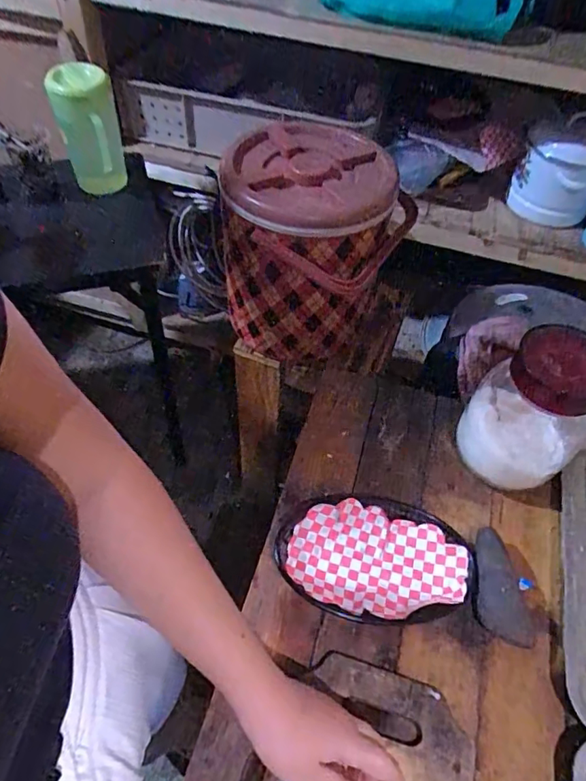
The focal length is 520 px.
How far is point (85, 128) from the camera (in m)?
0.864
